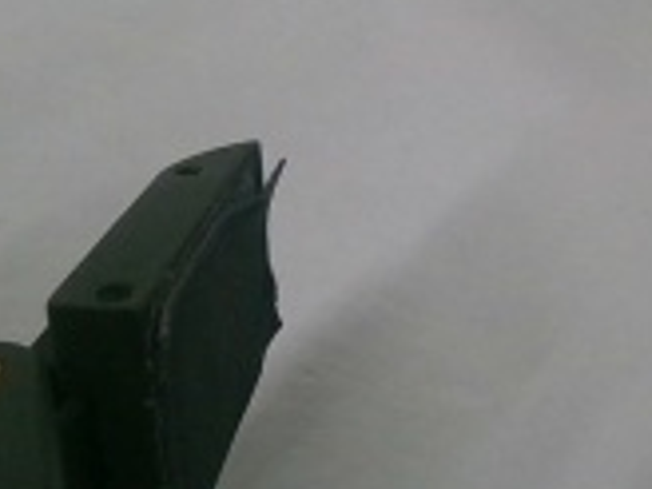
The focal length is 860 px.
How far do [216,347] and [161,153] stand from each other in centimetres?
6.8

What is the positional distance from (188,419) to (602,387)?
0.081 meters

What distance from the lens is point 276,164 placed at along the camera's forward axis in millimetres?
148

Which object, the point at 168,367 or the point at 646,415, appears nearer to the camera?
the point at 168,367

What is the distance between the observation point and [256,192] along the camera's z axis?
3.83 inches

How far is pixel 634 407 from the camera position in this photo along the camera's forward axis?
0.135m

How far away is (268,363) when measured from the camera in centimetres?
13.2

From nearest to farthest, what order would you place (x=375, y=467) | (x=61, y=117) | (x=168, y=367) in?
(x=168, y=367)
(x=375, y=467)
(x=61, y=117)

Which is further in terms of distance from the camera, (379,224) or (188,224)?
(379,224)

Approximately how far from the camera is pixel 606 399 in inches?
5.33

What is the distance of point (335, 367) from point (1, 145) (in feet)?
0.209

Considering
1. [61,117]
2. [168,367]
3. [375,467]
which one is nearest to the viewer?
[168,367]

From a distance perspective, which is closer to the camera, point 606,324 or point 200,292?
point 200,292

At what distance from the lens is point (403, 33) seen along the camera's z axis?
0.165 metres

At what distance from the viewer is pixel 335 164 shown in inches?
5.88

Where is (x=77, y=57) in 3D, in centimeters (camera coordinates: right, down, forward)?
(-4.2, -3.2, 15.2)

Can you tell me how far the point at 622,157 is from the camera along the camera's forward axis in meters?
0.158

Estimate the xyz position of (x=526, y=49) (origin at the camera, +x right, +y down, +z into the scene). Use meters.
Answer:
(0.041, -0.039, 0.168)

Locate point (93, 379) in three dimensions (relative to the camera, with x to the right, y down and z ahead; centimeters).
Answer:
(-1.8, 1.1, 7.3)

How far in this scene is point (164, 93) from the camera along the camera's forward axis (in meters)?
0.151

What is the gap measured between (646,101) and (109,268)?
0.412ft

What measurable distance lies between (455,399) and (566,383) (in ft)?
0.062

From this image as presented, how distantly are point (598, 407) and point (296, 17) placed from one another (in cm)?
8.9
